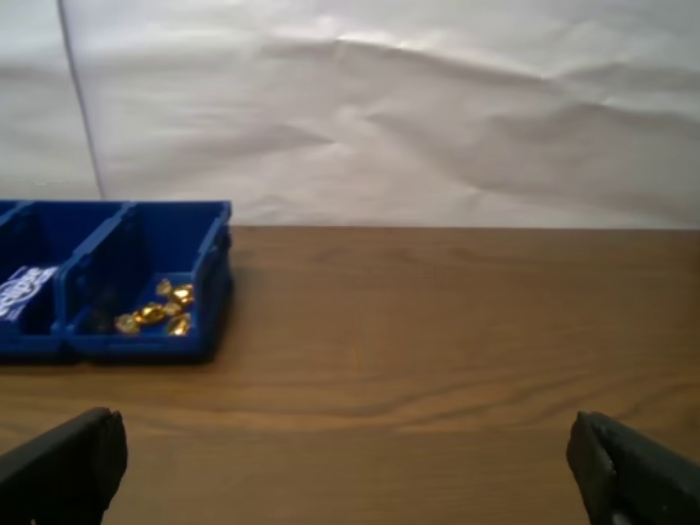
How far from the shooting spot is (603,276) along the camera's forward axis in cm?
52.2

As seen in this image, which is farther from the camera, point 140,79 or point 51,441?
point 140,79

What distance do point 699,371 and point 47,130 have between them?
2.270 feet

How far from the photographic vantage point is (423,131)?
558 mm

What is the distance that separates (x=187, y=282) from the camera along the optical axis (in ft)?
1.568

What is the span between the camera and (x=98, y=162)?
562mm

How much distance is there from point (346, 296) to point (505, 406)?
0.185 m

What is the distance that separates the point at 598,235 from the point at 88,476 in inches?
25.70

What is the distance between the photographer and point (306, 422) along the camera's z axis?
32.6 centimetres

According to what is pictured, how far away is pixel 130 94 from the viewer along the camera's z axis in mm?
527

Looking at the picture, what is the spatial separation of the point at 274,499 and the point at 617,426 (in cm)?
23.5

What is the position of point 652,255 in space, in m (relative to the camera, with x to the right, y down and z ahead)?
(0.365, -0.008, 0.571)

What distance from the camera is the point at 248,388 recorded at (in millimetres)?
353

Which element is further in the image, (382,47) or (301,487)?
(382,47)

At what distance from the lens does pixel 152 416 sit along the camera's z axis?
32.6cm

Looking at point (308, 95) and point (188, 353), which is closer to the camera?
point (188, 353)

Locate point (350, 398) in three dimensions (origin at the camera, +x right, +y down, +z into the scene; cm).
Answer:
(0.1, 9.9, 34.7)
